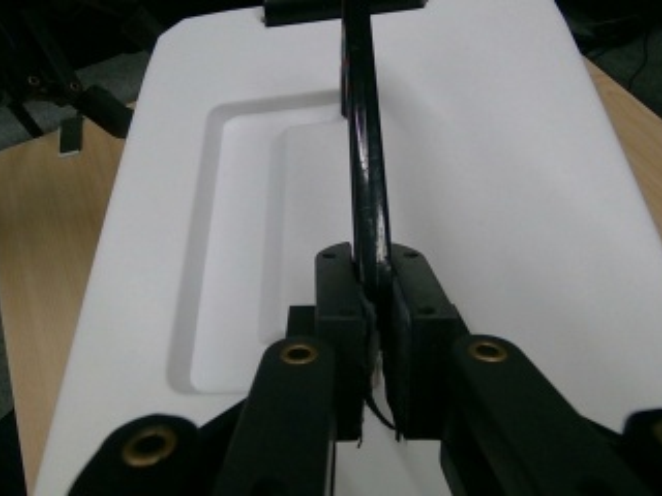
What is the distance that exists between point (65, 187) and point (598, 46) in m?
1.625

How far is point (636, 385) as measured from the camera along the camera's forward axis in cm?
10.9

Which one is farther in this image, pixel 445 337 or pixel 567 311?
pixel 567 311

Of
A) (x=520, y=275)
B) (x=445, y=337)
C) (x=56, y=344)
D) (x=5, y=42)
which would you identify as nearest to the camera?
(x=445, y=337)

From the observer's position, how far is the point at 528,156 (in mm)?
177

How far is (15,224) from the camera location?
0.397 metres

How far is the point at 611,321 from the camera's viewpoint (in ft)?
0.411

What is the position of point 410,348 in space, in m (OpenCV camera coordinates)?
(0.013, 0.016, 0.074)

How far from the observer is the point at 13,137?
54.90 inches

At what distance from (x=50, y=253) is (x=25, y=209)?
59mm

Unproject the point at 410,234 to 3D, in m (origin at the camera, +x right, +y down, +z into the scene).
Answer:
(0.030, -0.005, 0.167)

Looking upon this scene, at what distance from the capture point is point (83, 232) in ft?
1.278

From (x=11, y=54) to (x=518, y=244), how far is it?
0.892ft

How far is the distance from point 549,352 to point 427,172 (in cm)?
8.6

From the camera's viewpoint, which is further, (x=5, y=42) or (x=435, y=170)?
(x=5, y=42)

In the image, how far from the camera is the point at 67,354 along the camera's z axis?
33.8 centimetres

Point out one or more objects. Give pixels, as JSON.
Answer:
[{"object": "handle bar", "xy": [363, 156]}]

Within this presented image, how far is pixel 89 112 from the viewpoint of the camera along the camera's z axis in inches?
10.99
